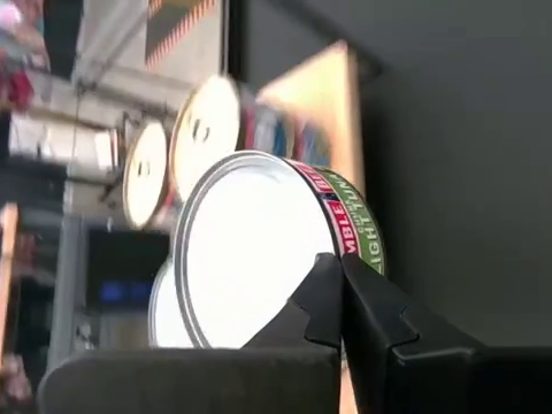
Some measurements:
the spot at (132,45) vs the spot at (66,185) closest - The spot at (66,185)
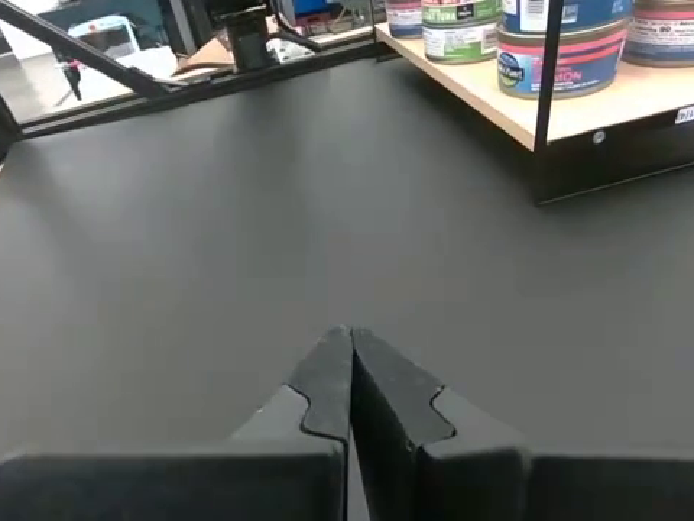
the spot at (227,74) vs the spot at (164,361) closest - The spot at (164,361)
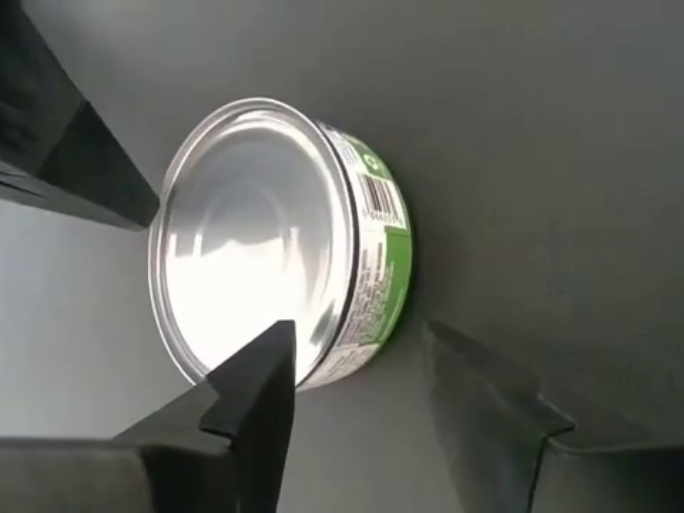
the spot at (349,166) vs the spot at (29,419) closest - The spot at (349,166)
